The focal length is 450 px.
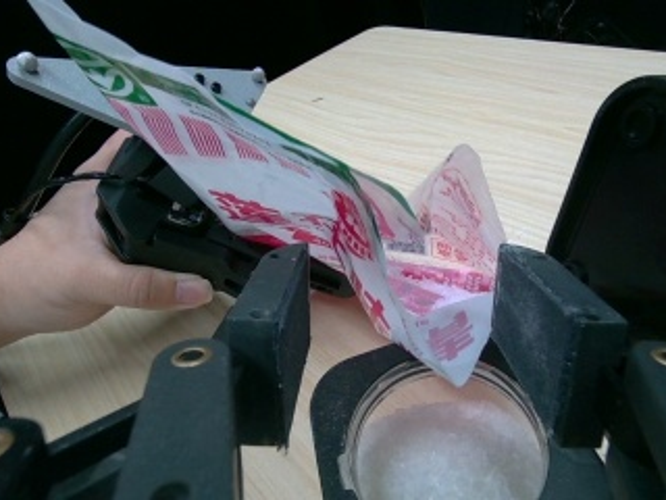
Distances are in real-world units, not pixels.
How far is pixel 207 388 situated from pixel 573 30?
6.552 feet

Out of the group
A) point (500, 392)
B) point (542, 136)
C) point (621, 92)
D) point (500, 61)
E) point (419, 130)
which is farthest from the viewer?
point (500, 61)

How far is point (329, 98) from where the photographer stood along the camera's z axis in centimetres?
51.5

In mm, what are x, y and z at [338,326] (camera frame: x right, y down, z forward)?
(4, 46, 272)

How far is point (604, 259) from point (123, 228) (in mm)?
185

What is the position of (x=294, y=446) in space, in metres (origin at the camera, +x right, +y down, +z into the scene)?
(-0.019, 0.097, 0.224)

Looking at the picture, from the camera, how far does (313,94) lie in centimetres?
53.1

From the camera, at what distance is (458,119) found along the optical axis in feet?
1.36

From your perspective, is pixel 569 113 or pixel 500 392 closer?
pixel 500 392

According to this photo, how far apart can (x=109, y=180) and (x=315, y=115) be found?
316 mm

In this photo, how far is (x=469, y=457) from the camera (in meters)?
0.14

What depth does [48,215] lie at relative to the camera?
234 millimetres

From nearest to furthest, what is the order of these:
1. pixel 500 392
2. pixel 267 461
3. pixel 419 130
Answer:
pixel 500 392, pixel 267 461, pixel 419 130

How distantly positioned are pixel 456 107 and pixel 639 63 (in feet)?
0.60

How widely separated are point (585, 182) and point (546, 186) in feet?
0.71

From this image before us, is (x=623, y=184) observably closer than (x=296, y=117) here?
Yes

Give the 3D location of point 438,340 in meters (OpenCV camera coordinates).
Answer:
(0.034, 0.029, 0.143)

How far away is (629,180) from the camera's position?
0.11 meters

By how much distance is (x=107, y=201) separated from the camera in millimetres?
204

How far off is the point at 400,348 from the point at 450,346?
0.02 metres

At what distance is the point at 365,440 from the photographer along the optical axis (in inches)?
5.68

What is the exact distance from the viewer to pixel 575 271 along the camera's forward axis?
0.13 metres

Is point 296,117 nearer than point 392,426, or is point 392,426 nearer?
point 392,426
